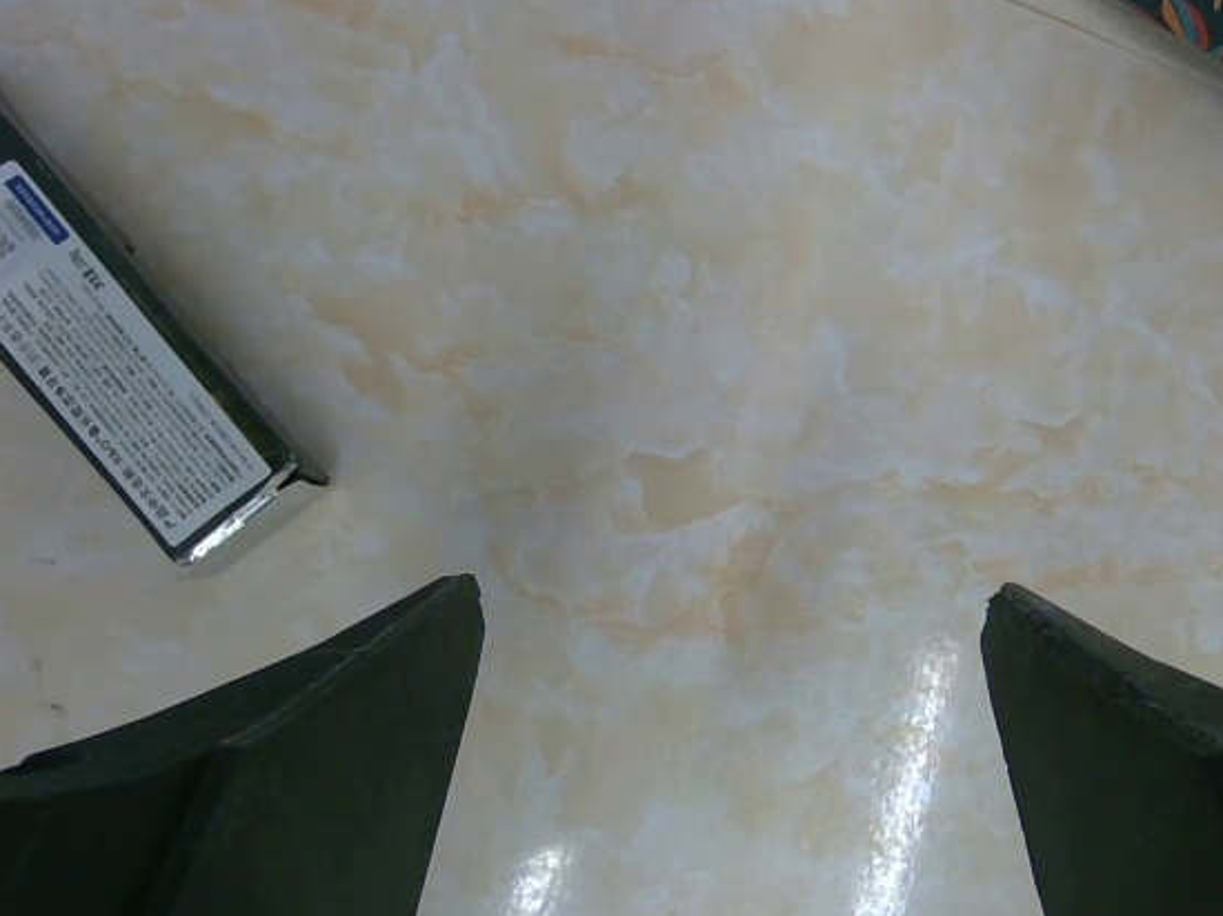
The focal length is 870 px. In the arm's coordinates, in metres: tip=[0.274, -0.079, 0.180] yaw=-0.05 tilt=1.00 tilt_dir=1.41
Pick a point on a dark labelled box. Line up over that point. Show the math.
Dark labelled box: at (158, 416)
Going straight down, the gripper lands at: (653, 602)
Error right in the picture ≈ -0.149 m
Error up in the picture ≈ 0.054 m
Picture right, in the arm's axes = (cos(yaw), sin(yaw)) = (cos(-0.05), sin(-0.05)) = (0.999, -0.050)
Picture up, in the arm's axes = (-sin(yaw), cos(yaw)) = (0.050, 0.999)
Move = error right × picture right + error up × picture up = -0.149 × (0.999, -0.050) + 0.054 × (0.050, 0.999) = (-0.146, 0.061) m
New position = tip + move = (0.274, -0.079) + (-0.146, 0.061) = (0.128, -0.018) m
Distance to move = √((-0.146)² + 0.061²) = 0.158 m
Lined up already (within 0.02 m)? 0.158 ≥ 0.02, so no
